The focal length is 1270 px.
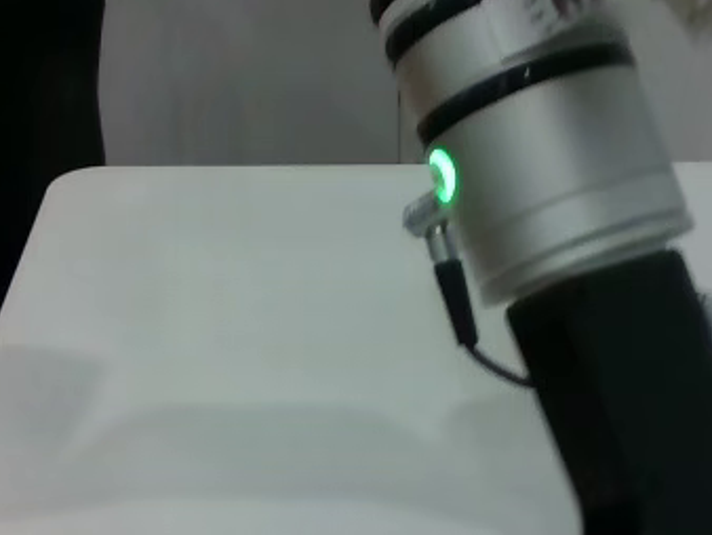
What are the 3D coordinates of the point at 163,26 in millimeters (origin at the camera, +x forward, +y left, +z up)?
(1607, 235, 293)

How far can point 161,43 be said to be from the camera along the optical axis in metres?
1.615

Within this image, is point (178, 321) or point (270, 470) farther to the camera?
point (178, 321)

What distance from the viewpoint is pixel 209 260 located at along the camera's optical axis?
62.4 centimetres

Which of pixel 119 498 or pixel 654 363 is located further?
pixel 119 498

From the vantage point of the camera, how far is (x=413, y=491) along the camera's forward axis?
46.8cm

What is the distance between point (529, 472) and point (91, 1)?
85.3 cm

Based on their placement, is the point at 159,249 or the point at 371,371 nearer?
the point at 371,371

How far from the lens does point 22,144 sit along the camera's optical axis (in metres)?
1.231

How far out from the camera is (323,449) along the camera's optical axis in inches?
19.32

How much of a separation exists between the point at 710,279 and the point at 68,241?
315mm

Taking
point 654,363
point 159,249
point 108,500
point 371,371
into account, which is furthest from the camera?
point 159,249

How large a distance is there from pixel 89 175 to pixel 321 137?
1.059m

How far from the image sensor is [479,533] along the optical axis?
447 mm

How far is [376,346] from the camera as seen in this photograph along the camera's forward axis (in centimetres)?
55.7

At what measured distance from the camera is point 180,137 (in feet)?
5.499

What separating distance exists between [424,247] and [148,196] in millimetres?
153

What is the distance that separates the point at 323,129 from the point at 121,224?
111.0cm

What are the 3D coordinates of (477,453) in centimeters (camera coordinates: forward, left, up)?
(48.9, -4.7, -7.2)

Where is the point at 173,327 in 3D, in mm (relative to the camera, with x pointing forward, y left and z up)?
(571, 81, -27)

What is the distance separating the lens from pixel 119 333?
565 millimetres

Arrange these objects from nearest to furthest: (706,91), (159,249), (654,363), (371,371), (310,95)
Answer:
(654,363) → (371,371) → (159,249) → (706,91) → (310,95)

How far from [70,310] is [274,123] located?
3.796ft
